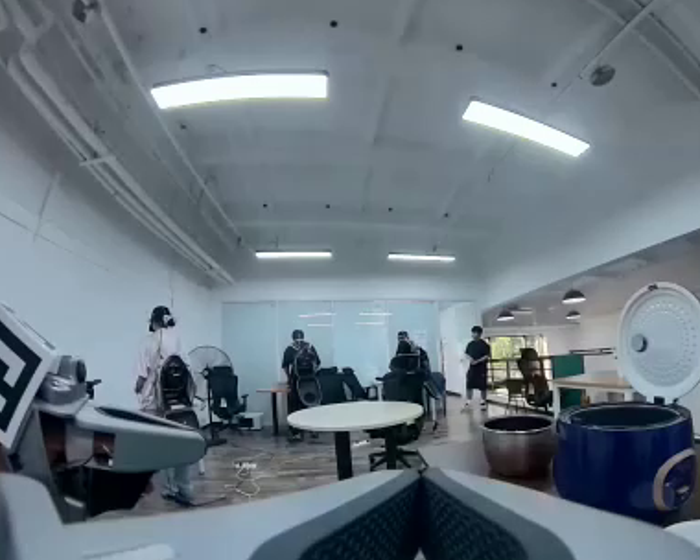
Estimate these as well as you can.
Estimate the distance that separates point (470,194) and point (321,242). (in m) Answer in a sentence.

The distance separating point (470,194) and point (321,242) is roughly 3.06 m.

What's nearer the camera in this picture, point (470,194) or the cooker at (625,461)? Answer in a sentence.

Point (470,194) and the cooker at (625,461) differ in depth, and the closer of them is the cooker at (625,461).

From this vantage point, how far off is point (465,266)? (in m) Answer in a sentence.

From where the picture was taken, point (465,266) is about 5.79 m away.

What's the camera's distance to point (542,470)? (in m) Answer in a sentence.

Seen from the camera, point (542,470) lies at a depth of 0.51 m.

